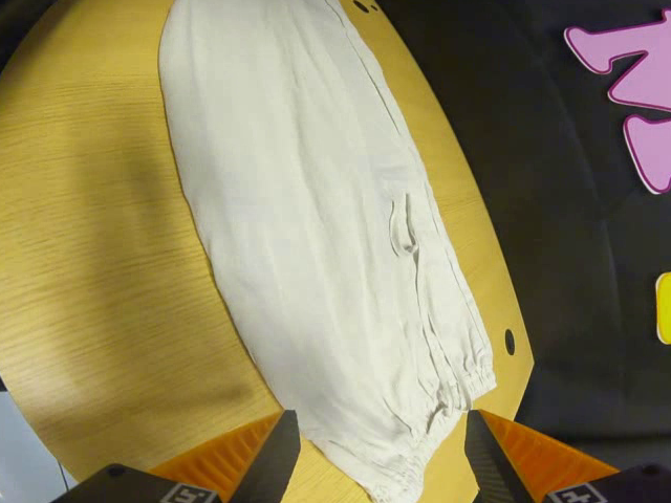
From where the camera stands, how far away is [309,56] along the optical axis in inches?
13.61

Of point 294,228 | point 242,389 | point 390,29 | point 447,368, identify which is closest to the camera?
point 242,389

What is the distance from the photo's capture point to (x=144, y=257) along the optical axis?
0.552 feet

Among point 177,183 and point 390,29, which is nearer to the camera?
point 177,183

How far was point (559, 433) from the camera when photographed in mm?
552

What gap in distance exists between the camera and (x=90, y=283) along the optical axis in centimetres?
14.1

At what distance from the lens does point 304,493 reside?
6.98 inches

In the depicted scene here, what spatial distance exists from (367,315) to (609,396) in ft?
2.193

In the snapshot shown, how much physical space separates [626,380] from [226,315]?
29.94 inches

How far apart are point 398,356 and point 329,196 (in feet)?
0.576

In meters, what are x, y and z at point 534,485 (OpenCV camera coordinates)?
(0.056, 0.078, 0.063)

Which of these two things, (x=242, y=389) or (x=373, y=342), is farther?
(x=373, y=342)

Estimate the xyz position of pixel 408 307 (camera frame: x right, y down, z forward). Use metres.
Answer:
(0.073, 0.064, 0.327)

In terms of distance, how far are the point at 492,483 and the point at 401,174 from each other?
0.383m

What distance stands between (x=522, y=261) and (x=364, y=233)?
47.9cm

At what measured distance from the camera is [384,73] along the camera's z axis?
1.678 ft

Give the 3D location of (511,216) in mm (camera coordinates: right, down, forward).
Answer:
(356, -87, 617)

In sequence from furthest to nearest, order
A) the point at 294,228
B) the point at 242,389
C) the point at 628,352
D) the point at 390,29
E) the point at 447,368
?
the point at 390,29
the point at 628,352
the point at 447,368
the point at 294,228
the point at 242,389

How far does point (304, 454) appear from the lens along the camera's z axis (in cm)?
19.3

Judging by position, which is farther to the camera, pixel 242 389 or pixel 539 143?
pixel 539 143

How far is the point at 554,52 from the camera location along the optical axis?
40.8cm

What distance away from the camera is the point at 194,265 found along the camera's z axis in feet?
0.623

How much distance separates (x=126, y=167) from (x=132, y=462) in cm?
18.8
